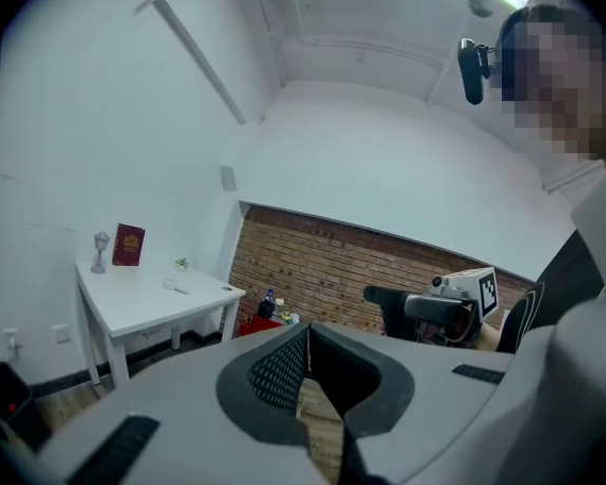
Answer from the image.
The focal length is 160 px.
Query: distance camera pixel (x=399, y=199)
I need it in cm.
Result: About 113 cm
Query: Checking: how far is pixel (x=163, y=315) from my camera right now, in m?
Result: About 0.44 m
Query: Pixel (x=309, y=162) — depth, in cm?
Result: About 130 cm
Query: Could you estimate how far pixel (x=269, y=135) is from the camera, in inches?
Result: About 55 in
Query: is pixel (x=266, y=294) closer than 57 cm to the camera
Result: Nope
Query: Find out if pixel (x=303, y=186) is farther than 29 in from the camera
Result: Yep
